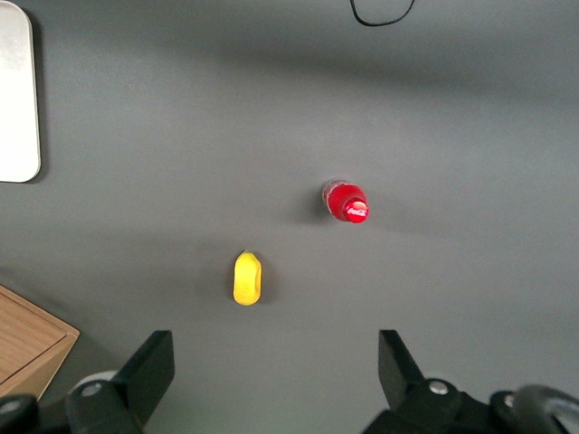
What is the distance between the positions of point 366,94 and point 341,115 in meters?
0.051

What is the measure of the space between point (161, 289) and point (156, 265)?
0.146 ft

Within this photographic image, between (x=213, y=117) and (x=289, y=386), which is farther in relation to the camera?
(x=289, y=386)

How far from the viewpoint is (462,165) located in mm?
598

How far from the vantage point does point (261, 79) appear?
0.556m

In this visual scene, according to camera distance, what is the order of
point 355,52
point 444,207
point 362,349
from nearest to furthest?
point 355,52 < point 444,207 < point 362,349

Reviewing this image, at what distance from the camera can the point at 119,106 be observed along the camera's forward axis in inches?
21.82

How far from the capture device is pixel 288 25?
1.774 ft

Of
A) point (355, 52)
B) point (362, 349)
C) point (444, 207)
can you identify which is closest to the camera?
point (355, 52)

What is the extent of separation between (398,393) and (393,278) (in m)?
0.541

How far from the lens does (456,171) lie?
599mm

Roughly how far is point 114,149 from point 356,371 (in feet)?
1.874

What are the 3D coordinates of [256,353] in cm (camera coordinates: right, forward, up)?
(-7.0, 65.1, -25.2)

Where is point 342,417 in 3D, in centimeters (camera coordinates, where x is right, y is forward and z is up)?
(9.1, 69.5, -39.1)

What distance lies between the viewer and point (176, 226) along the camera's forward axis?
59.5 centimetres

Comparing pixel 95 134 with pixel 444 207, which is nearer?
pixel 95 134

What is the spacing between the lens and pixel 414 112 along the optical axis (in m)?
0.579

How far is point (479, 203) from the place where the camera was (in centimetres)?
61.3

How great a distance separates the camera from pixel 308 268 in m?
0.621

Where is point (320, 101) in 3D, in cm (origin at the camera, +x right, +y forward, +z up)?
(4.1, 56.8, 17.9)

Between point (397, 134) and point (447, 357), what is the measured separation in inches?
16.88

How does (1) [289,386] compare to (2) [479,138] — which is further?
(1) [289,386]

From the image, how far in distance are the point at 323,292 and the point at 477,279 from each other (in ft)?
0.906
